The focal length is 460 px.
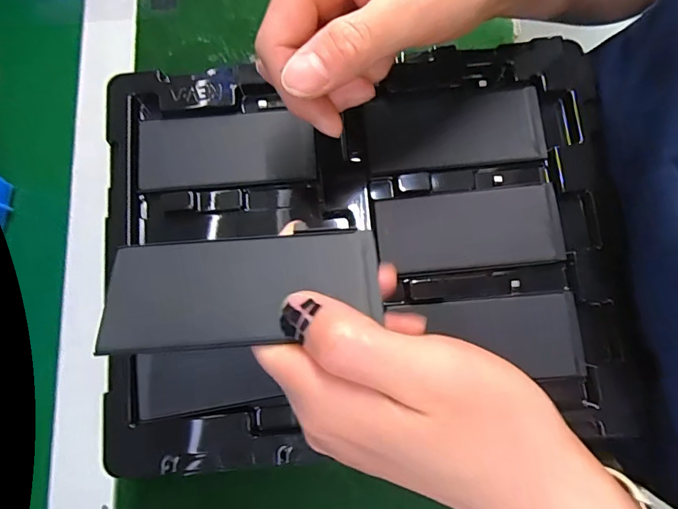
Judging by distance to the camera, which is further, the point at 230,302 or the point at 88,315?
the point at 88,315

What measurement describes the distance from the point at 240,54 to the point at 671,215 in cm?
29.8

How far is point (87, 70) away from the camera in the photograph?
34.1 centimetres

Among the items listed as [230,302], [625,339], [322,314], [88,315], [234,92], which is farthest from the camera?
[88,315]

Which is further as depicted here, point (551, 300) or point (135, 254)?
point (551, 300)

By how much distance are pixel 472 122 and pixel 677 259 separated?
0.124 m

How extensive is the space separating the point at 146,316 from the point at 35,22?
349 mm

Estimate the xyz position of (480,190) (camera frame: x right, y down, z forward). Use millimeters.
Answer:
(79, -36, 254)

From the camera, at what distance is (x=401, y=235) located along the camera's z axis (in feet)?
0.806

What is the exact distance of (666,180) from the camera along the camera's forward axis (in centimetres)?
18.2

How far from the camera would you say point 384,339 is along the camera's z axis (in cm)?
13.7

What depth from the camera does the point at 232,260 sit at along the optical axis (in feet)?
0.572

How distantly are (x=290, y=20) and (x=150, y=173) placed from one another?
5.08 inches

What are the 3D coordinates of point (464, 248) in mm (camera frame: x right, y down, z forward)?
(68, -3, 248)

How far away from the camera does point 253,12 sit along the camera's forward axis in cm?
36.1

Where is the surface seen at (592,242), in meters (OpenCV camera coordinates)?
(0.134, -0.006, 0.242)

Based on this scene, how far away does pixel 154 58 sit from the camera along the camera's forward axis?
345 mm

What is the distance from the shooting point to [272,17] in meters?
0.176

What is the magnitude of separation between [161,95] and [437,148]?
0.524 ft

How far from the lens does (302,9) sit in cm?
17.3

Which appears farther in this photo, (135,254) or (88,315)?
(88,315)

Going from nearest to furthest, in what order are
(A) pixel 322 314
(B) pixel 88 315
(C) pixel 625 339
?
(A) pixel 322 314
(C) pixel 625 339
(B) pixel 88 315

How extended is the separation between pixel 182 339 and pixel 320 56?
4.44 inches
